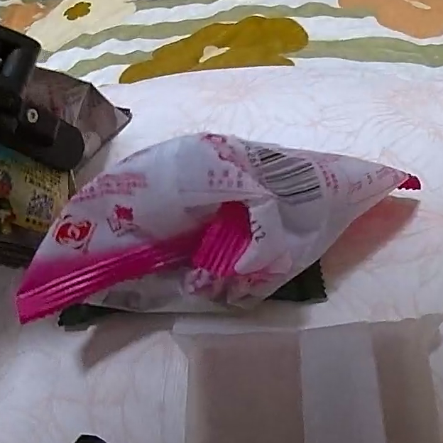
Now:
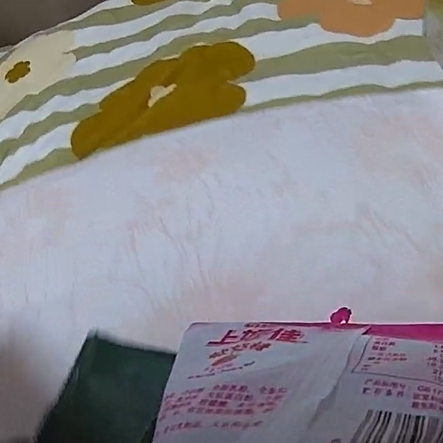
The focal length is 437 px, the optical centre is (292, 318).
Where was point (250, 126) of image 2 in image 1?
[296, 75]
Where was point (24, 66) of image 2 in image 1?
[84, 7]
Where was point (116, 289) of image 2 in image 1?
hidden
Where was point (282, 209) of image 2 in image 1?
[309, 137]
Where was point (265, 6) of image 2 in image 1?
out of view
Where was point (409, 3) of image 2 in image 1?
out of view
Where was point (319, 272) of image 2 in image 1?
hidden
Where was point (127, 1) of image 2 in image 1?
out of view
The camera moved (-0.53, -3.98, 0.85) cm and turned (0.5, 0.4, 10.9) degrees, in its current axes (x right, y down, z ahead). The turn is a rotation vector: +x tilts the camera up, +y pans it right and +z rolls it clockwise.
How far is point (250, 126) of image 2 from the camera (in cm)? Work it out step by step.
Match in image 1: (296, 75)
Lens distortion: too large to triangulate
Depth ≈ 24.2 cm
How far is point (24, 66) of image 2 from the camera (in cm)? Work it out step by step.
Match in image 1: (84, 7)
Lens distortion: too large to triangulate
Depth ≈ 73.1 cm
